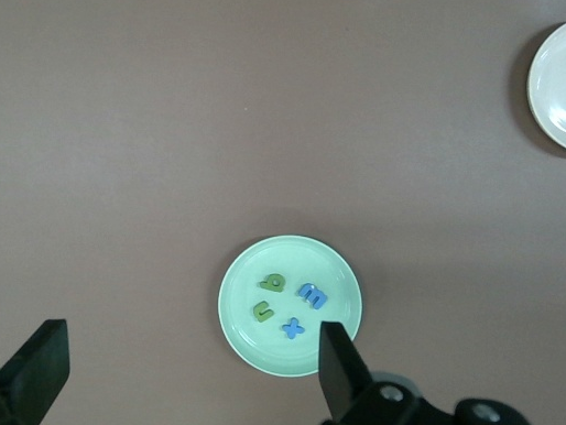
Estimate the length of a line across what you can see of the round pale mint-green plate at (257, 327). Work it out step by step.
True size ≈ 20.0 cm
Opposite edges: (236, 351), (340, 256)
Size in the image = √((340 − 236)² + (351 − 256)²) = 141 px
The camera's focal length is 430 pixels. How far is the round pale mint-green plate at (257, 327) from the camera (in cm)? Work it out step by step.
Depth = focal length × true size ÷ size in the image = 430 × 20.0 ÷ 141 = 61.0 cm
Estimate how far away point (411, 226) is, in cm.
62.1
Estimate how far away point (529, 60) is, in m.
0.618
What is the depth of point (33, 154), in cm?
64.0
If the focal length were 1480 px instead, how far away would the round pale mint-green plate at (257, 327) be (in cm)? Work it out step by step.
Depth = focal length × true size ÷ size in the image = 1480 × 20.0 ÷ 141 = 209.9 cm
